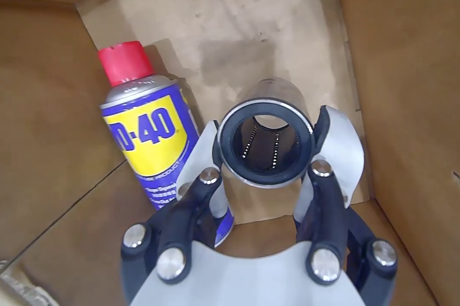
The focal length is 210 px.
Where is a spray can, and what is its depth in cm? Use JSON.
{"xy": [146, 111], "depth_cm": 14.4}
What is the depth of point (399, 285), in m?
0.149
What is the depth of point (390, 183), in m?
0.169
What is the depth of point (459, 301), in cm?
10.0
